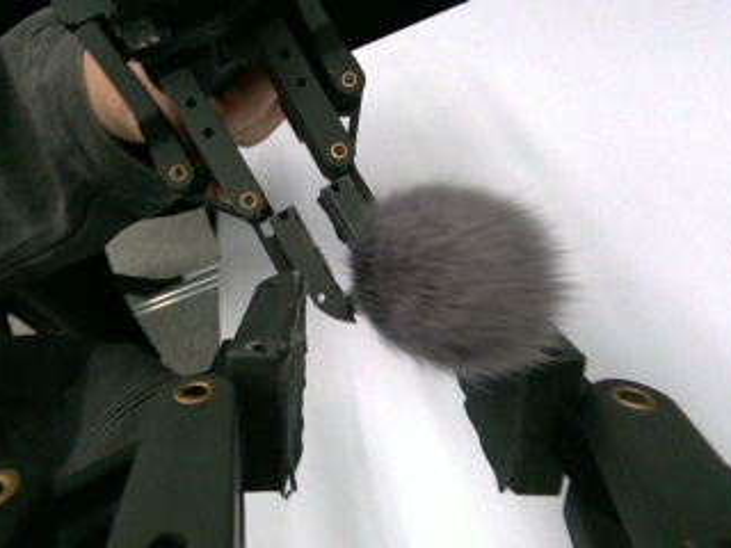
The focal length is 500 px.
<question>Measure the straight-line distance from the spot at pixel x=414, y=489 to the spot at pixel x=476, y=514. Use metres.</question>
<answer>0.026 m.</answer>
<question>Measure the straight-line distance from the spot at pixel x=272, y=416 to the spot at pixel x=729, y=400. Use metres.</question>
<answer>0.193 m.</answer>
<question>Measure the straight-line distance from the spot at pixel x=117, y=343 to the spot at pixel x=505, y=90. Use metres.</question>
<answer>0.356 m.</answer>
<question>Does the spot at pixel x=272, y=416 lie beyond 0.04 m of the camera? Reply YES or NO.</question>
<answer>YES.</answer>
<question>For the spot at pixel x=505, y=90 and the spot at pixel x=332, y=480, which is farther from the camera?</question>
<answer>The spot at pixel x=505, y=90.</answer>
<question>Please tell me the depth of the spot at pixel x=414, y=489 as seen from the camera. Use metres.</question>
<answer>0.206 m.</answer>
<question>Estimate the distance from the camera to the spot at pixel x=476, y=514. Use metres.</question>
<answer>0.193 m.</answer>
